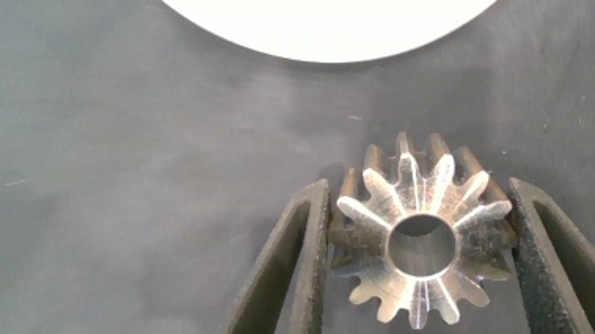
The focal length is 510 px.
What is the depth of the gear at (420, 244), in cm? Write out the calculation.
Real size ≈ 4.4 cm
Edge pixels: (409, 319), (438, 135)
Size in the image = sqrt((438 - 409)^2 + (319 - 135)^2) = 186 px
Depth = focal length * real size / size in the image = 510 * 4.4 / 186 = 12.1 cm
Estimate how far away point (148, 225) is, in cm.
17.1
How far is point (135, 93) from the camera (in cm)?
15.8
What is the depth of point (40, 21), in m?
0.154
